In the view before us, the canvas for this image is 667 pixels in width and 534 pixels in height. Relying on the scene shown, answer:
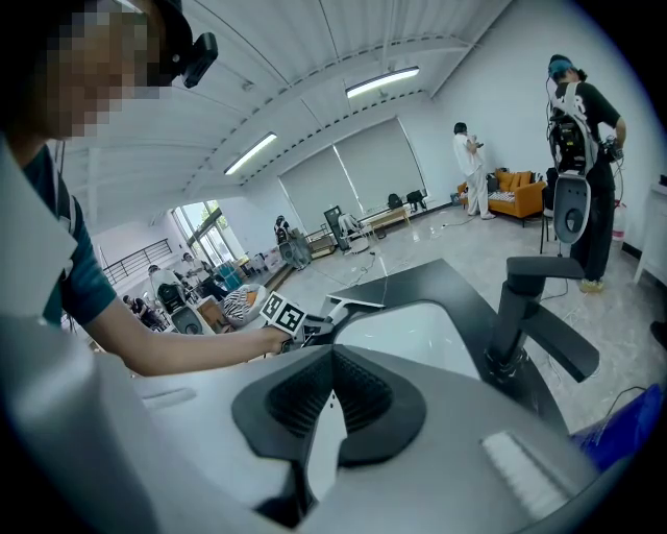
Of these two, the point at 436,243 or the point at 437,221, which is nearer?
the point at 436,243

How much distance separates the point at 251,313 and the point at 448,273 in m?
3.06

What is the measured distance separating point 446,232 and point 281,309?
121.82 inches

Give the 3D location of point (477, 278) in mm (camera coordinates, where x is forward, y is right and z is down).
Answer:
(1249, 1447, 127)

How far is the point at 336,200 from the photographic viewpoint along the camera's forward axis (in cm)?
431.6

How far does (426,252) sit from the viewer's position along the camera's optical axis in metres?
2.16

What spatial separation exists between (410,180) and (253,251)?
5.52m

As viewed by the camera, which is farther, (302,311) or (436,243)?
(436,243)

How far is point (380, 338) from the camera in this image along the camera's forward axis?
394 millimetres

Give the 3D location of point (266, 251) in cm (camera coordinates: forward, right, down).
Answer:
(504.9, -224.2, -48.6)

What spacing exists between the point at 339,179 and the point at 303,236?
1.92m

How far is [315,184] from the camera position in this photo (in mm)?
4189

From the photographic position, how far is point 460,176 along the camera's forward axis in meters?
3.23

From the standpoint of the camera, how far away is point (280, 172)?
13.308 feet

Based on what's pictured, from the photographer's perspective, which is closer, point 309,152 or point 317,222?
point 309,152

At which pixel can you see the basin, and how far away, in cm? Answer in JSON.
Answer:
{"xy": [408, 335], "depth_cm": 36.6}

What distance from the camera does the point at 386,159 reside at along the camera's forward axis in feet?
11.89

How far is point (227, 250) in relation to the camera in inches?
233.48
